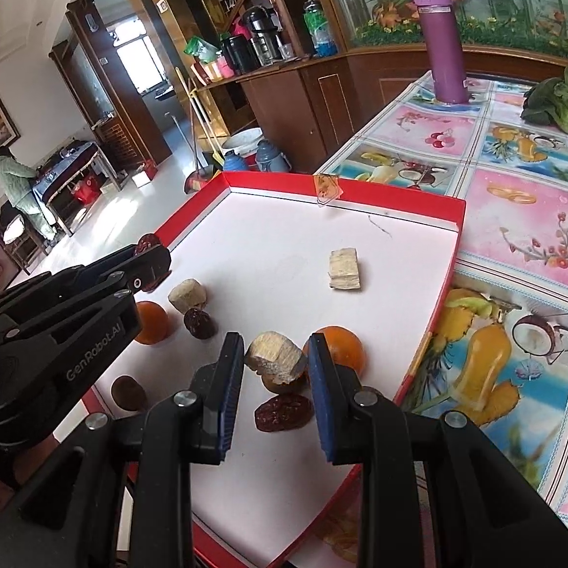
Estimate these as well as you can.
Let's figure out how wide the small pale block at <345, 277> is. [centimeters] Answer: 1.9
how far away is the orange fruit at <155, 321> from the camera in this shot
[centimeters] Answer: 20.7
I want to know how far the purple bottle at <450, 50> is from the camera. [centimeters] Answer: 32.2
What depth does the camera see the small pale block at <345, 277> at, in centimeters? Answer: 18.2
